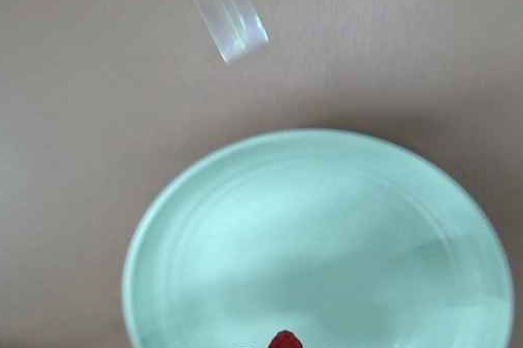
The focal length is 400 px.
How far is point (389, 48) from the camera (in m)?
0.18
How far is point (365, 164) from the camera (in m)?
0.19
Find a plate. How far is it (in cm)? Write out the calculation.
Position in the image: (330, 236)
Endpoints: (127, 257), (510, 283)
Size in pixels = sqrt((510 - 127)**2 + (283 - 257)**2) = 384 px
Physical size ~ 18.6 cm
Distance from the camera = focal length * physical size / size in pixels = 400 * 18.6 / 384 = 19.4 cm
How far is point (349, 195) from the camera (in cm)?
20.1
